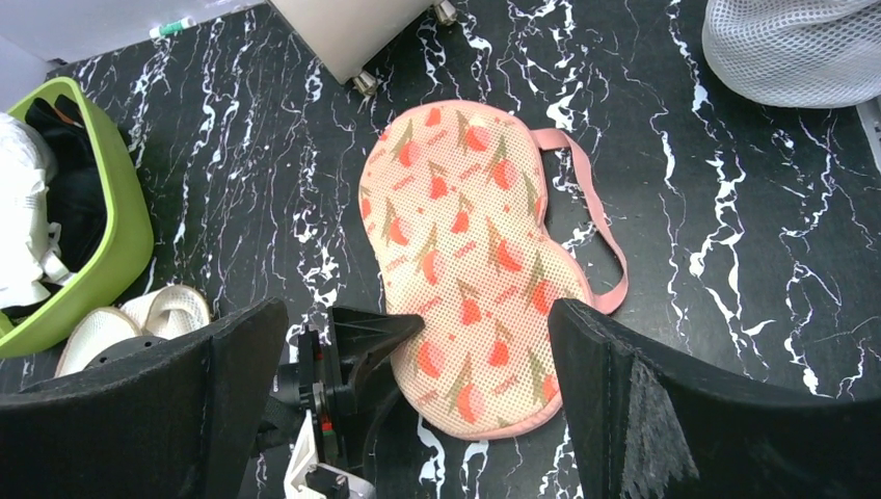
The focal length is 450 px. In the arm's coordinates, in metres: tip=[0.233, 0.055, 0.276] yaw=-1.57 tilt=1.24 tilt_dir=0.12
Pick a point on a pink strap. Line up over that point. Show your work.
Pink strap: pixel (604, 229)
Spot straight below the gripper: (523, 367)
Offset right in the image: about 0.075 m
Offset up in the image: about 0.120 m
Image right, in the arm's axes = (cos(yaw), sin(yaw)) = (cos(-1.57), sin(-1.57)) = (0.001, -1.000)
Image up, in the arm's axes = (-sin(yaw), cos(yaw)) = (1.000, 0.001)
Move = offset right * image right + offset up * image up = 0.075 * (0.001, -1.000) + 0.120 * (1.000, 0.001) = (0.120, -0.075) m
New position = tip + move = (0.233, 0.055) + (0.120, -0.075) = (0.353, -0.020) m
Length of the move = sqrt(0.120^2 + (-0.075)^2) = 0.142 m
Lined up already (within 0.02 m)? 0.142 >= 0.02, so no
